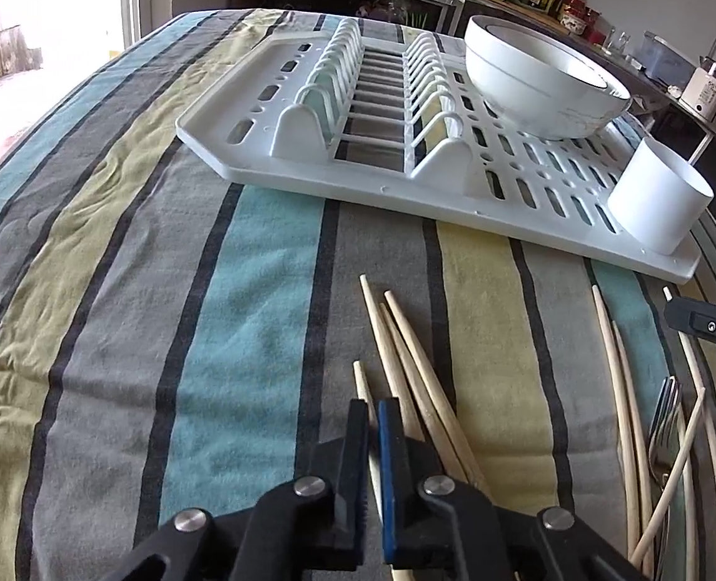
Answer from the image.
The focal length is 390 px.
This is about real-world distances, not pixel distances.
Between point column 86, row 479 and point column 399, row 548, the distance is 11.0cm.
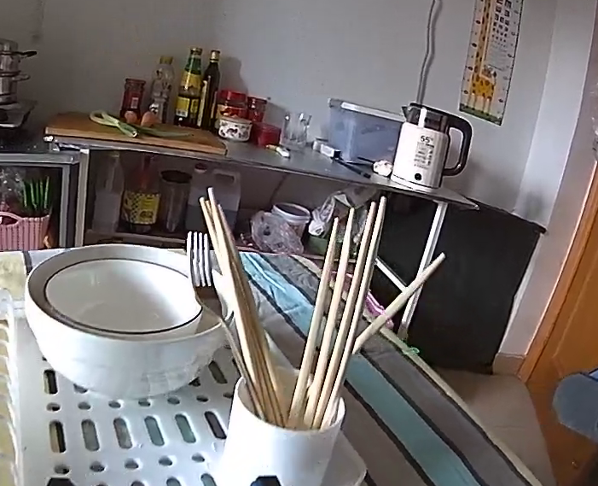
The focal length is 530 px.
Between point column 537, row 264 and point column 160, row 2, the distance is 170.9cm.
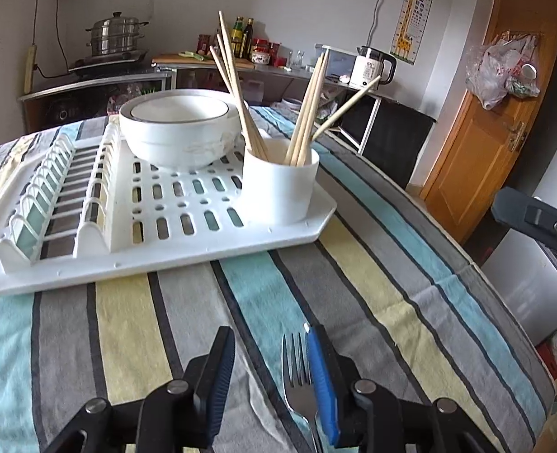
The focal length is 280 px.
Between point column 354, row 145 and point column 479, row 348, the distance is 148.9cm.
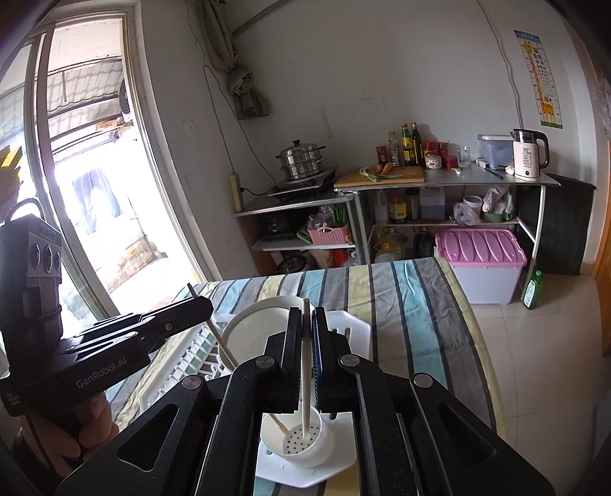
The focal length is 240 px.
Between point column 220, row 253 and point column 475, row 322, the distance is 128.7cm.
